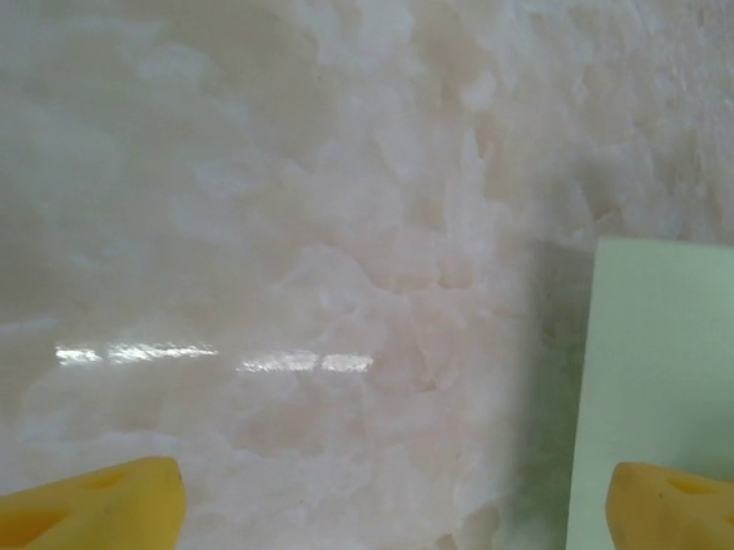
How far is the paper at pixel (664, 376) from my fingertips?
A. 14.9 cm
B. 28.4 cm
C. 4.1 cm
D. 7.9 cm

A.

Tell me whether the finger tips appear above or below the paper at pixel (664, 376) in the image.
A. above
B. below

B.

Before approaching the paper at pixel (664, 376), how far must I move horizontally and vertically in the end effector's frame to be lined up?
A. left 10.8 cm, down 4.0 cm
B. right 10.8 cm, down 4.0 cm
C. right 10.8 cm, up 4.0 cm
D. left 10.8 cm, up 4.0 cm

B.

